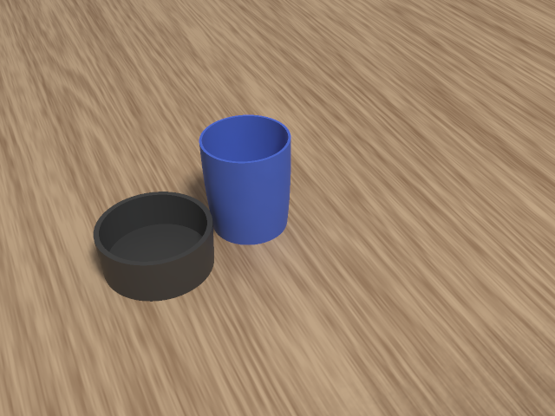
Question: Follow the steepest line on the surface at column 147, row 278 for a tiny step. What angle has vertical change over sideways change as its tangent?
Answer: 88°

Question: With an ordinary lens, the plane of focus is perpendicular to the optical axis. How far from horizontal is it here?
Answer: 53°

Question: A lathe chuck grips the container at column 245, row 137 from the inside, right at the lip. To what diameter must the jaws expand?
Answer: 2 inches

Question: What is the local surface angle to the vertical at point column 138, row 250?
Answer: 90°

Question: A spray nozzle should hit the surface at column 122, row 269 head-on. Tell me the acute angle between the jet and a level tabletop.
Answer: 2°

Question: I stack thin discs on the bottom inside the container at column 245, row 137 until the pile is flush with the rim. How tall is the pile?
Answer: 2 inches

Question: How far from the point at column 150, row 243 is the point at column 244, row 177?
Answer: 3 inches

